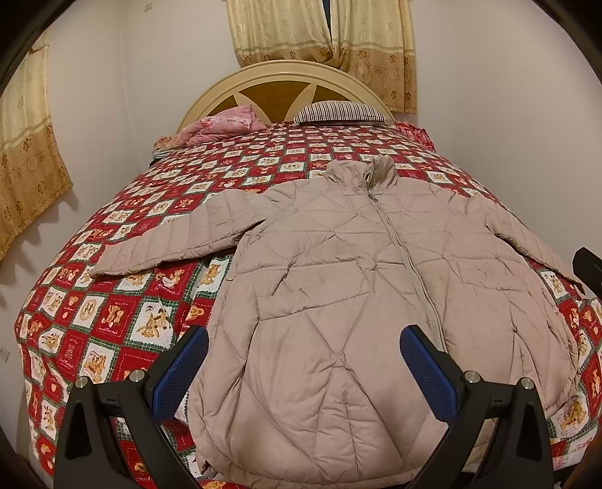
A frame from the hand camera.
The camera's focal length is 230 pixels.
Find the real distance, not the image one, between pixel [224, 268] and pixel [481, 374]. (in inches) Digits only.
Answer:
13.7
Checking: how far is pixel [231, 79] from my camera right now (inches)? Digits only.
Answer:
51.3
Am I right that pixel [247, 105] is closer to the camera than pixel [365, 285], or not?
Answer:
No.
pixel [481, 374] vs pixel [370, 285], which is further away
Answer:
pixel [370, 285]
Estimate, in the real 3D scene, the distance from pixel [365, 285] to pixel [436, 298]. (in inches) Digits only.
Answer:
3.2
